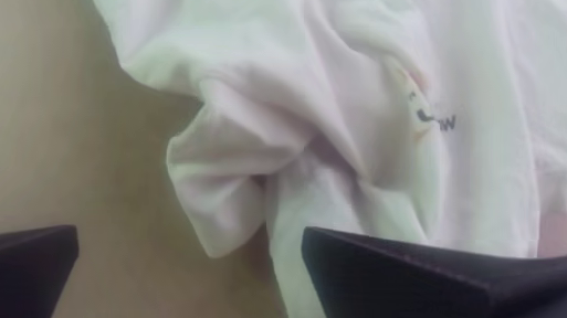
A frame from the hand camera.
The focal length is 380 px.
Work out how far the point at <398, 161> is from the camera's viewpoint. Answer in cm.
It's 15.6 centimetres away.
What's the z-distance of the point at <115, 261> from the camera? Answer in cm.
Around 16.9 centimetres.
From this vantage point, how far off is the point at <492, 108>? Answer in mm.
Maybe 251 millimetres.
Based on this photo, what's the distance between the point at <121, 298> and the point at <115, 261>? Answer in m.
I get 0.019 metres.
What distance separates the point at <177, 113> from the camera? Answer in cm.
I'd say 19.6 centimetres.
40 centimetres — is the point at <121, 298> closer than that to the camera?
Yes.
